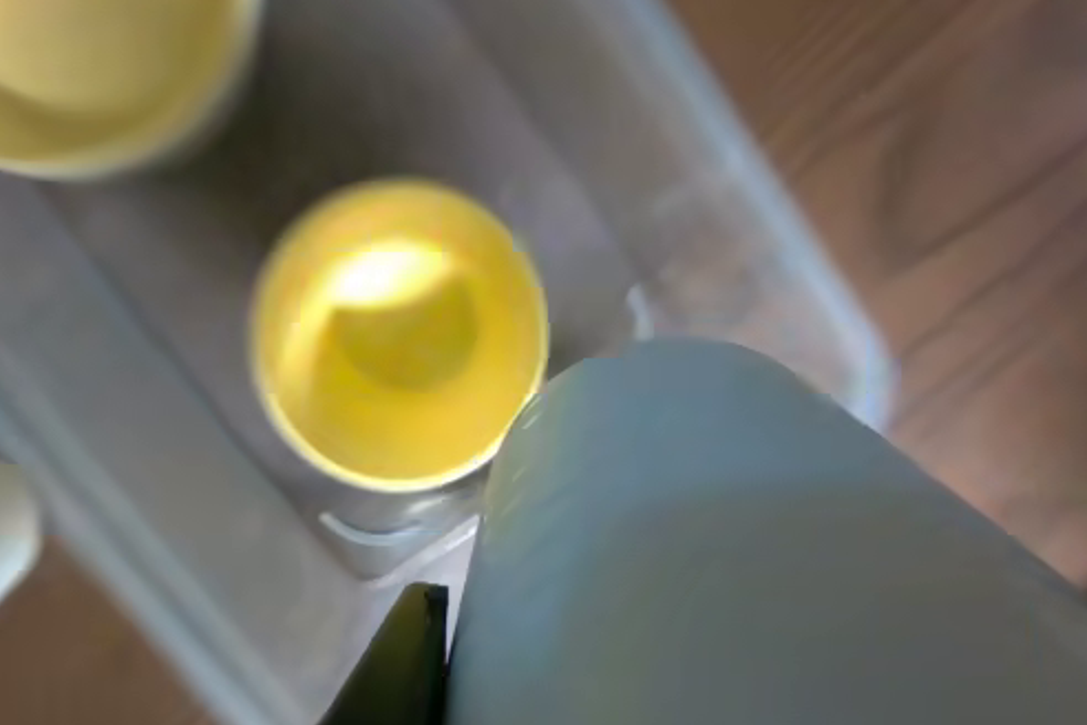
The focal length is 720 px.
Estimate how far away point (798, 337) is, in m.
0.272
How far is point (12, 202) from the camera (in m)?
0.259
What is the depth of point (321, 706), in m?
0.285
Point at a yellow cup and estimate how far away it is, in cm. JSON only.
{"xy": [400, 334], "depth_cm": 25.4}
